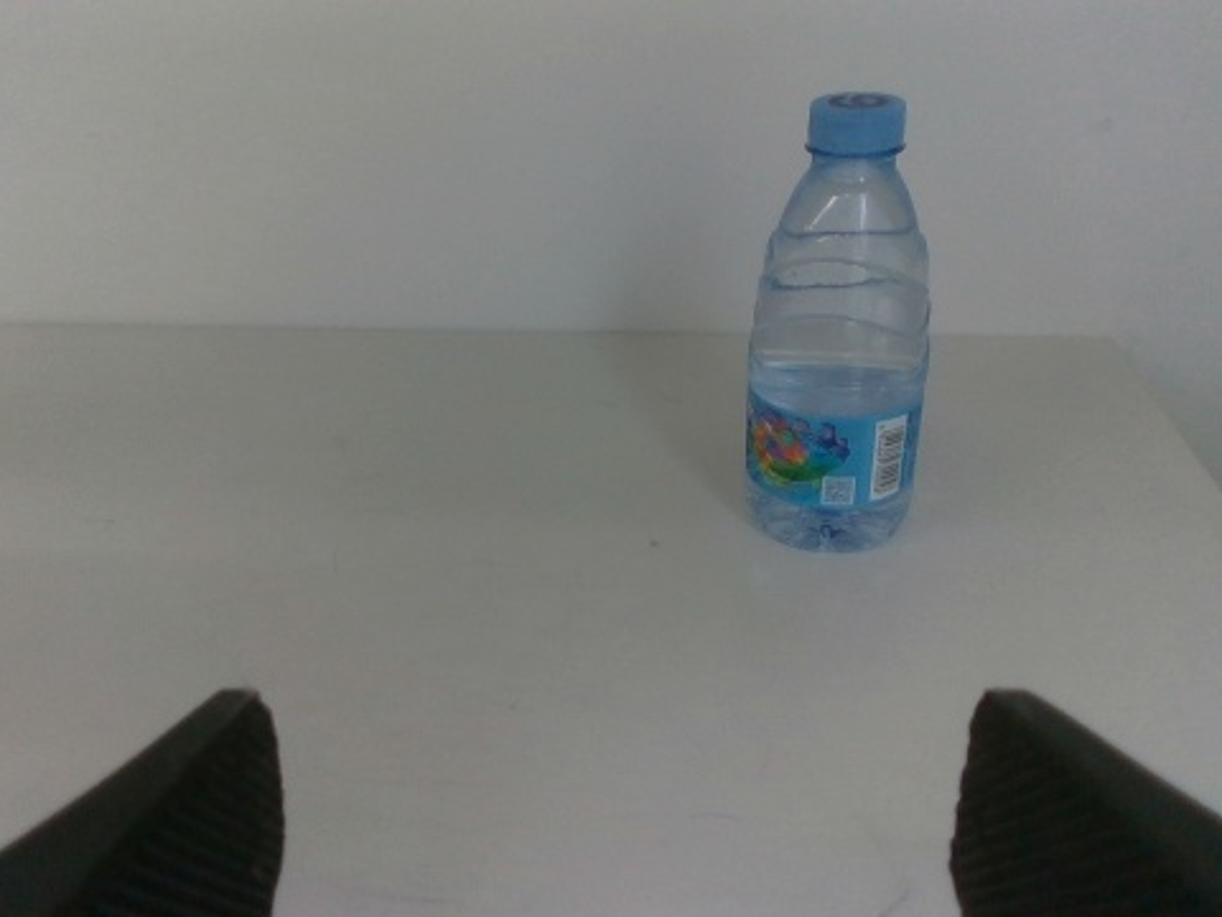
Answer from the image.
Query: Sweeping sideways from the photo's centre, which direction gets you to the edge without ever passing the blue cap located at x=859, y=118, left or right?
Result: left
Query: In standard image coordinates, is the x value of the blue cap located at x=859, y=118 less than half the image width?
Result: no
